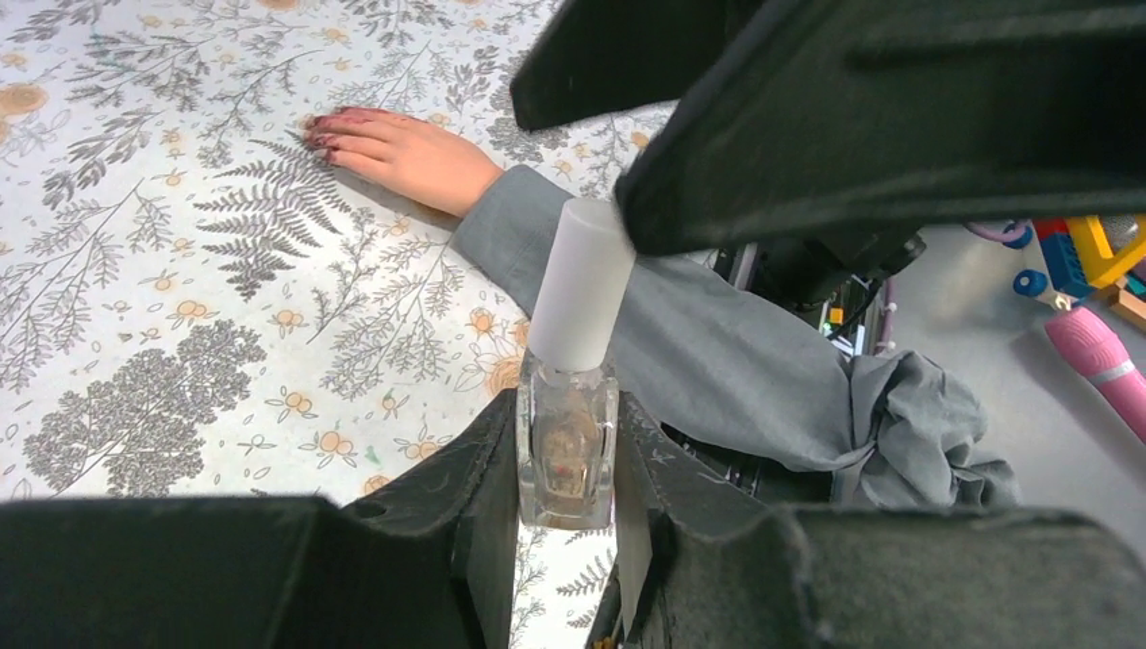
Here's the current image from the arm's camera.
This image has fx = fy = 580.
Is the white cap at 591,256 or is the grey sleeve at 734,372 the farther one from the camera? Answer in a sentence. Seen from the camera, of the white cap at 591,256 and the grey sleeve at 734,372 the further one is the grey sleeve.
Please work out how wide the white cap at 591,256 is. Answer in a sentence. The breadth of the white cap at 591,256 is about 0.015 meters.
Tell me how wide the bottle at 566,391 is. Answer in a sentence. The width across the bottle at 566,391 works out to 0.018 meters.
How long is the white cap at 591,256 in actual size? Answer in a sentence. Judging from the image, the white cap at 591,256 is about 0.033 meters long.
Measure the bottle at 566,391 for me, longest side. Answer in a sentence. In the real world, the longest dimension of the bottle at 566,391 is about 0.068 meters.
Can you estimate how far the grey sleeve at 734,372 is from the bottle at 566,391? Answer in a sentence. From the bottle at 566,391 to the grey sleeve at 734,372 it is 0.316 meters.
